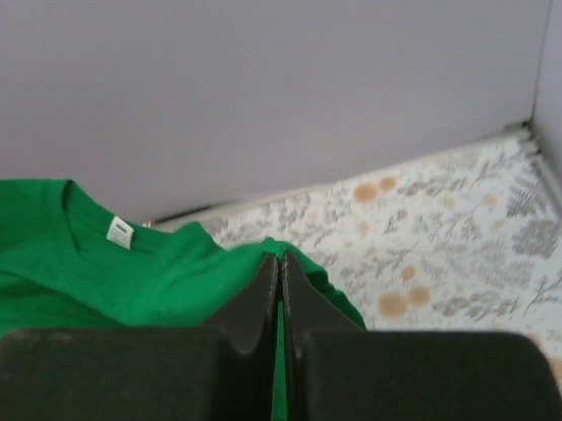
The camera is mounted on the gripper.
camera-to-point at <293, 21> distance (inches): 19.2
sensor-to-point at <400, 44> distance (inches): 20.5
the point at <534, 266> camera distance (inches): 20.7
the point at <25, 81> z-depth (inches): 21.4
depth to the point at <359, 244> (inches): 25.2
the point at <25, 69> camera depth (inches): 20.8
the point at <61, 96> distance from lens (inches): 22.3
